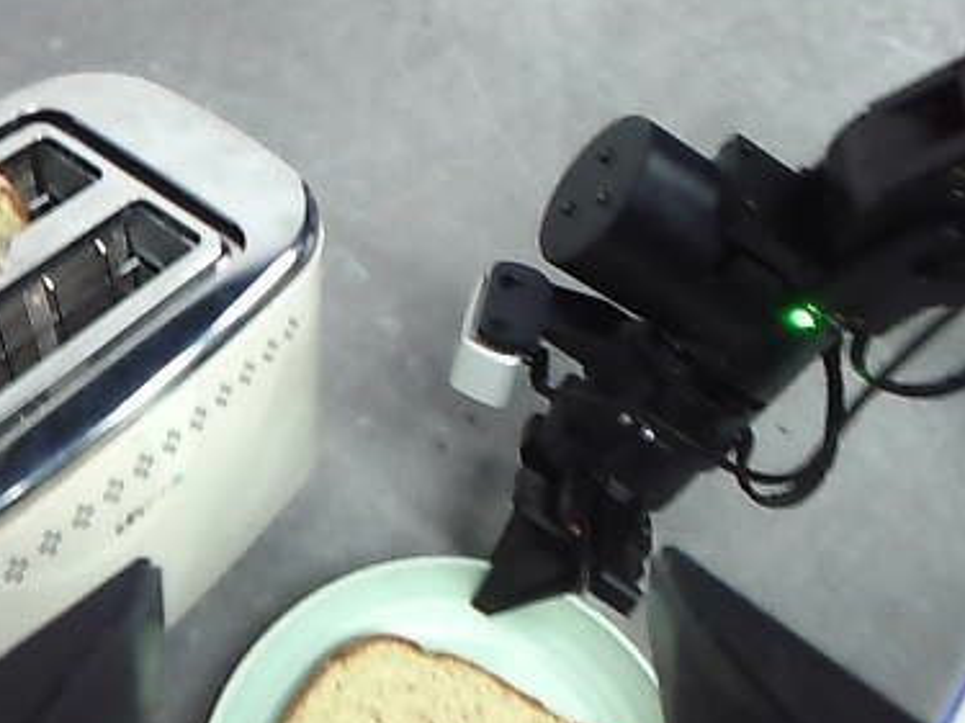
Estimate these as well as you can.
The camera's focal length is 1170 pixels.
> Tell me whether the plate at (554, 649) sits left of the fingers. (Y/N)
N
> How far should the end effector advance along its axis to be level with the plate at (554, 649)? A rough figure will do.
340 millimeters along the approach axis.
